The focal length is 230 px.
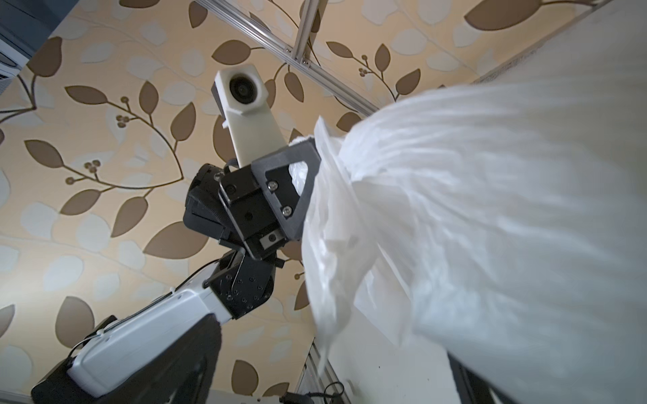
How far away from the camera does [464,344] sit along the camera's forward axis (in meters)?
0.077

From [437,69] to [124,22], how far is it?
84.7 centimetres

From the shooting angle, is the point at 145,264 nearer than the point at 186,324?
No

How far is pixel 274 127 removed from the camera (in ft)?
0.677

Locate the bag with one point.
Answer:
(490, 227)

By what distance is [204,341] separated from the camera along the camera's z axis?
87 mm

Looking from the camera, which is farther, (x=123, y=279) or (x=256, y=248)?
(x=123, y=279)

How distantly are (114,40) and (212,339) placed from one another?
2.835 ft

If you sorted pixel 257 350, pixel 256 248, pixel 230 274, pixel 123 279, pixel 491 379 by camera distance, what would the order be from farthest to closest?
pixel 257 350, pixel 123 279, pixel 230 274, pixel 256 248, pixel 491 379

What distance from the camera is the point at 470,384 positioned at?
0.080 meters

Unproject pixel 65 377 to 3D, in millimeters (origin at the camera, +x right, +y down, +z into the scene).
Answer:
(-293, 186, 252)

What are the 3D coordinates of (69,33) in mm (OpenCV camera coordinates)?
(-663, -392, 579)

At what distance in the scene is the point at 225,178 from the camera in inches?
7.06

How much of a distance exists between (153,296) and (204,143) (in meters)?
0.406

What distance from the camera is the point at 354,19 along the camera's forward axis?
552 mm

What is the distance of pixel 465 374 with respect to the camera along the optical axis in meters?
0.084

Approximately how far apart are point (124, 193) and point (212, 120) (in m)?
0.288

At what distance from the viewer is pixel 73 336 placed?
1.769ft
